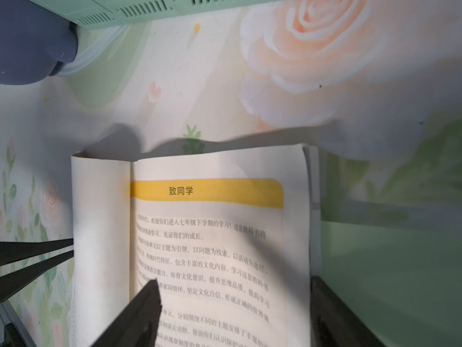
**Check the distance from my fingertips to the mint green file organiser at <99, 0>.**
21cm.

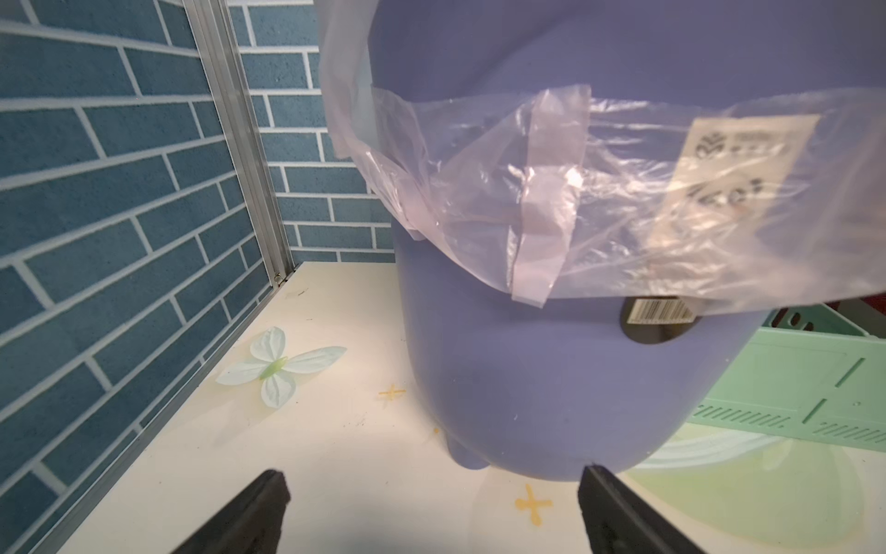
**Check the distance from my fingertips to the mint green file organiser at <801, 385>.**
27cm.

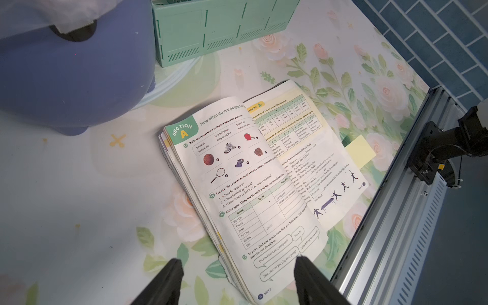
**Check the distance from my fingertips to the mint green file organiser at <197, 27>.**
30cm.

